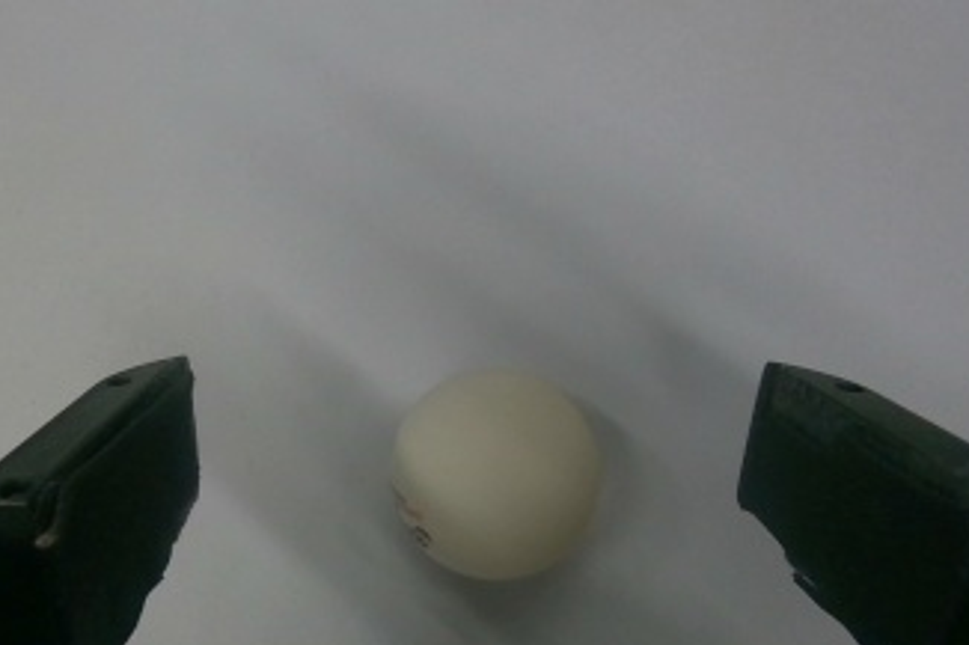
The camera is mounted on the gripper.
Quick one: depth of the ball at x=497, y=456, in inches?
Roughly 4.4in.
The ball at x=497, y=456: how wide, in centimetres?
Roughly 3.7cm.
